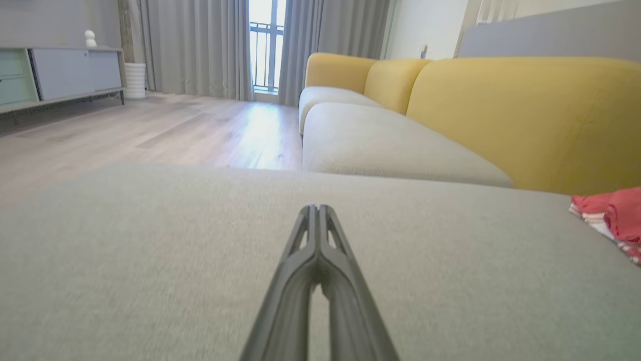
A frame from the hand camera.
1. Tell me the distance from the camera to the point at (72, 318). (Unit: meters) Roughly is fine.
approximately 0.2 metres
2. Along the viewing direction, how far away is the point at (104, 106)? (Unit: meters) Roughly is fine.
approximately 2.4 metres
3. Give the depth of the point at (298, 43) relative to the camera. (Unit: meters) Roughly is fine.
approximately 3.4 metres
